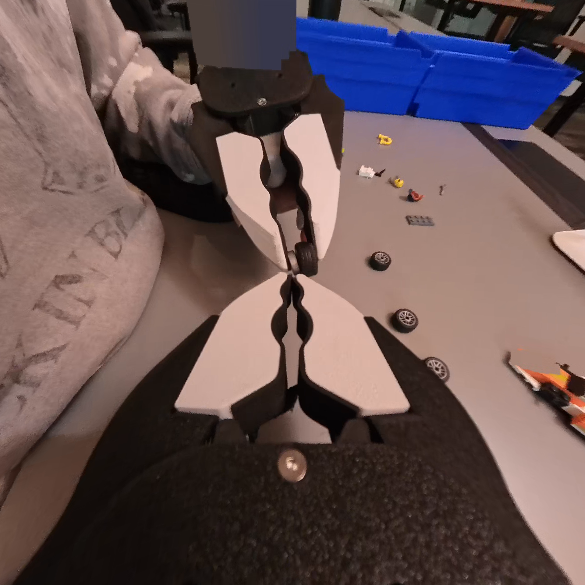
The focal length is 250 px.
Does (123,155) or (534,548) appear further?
(123,155)

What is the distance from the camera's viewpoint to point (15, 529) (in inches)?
4.98

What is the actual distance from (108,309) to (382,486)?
0.20 metres

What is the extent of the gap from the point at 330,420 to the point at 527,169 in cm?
60.5

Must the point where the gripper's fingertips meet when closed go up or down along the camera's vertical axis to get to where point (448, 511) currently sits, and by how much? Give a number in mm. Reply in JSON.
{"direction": "down", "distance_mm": 47}

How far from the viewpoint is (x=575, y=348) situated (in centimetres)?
22.5

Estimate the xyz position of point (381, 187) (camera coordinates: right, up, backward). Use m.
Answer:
(0.129, 0.153, -0.356)

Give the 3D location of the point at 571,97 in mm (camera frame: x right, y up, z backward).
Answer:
(1833, 1283, -1614)

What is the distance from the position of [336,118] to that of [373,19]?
1278mm

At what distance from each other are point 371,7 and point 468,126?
1.15 m

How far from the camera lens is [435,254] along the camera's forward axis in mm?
283

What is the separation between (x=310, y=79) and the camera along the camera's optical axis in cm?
15.4

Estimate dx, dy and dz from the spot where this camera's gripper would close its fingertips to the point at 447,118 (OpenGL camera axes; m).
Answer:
(0.339, 0.372, -0.394)

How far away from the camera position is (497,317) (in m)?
0.24

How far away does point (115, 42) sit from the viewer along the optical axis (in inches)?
9.89

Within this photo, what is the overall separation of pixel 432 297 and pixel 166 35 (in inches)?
33.10

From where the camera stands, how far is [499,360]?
210 mm

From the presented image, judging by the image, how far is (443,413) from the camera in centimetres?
6.3

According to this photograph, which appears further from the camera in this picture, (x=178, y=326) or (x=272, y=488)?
(x=178, y=326)

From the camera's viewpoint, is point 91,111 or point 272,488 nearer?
point 272,488

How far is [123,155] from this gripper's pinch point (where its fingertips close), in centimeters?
31.1

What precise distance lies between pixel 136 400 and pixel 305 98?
184 mm

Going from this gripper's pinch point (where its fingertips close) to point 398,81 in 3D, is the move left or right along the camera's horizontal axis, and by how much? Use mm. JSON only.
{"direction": "right", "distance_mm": 206}

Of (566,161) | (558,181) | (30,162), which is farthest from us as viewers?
(566,161)

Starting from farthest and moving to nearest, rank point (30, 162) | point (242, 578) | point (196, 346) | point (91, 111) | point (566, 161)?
point (566, 161) → point (91, 111) → point (30, 162) → point (196, 346) → point (242, 578)

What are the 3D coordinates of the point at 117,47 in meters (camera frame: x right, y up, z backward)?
(-0.181, 0.254, -0.254)

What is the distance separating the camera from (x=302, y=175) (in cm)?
14.4
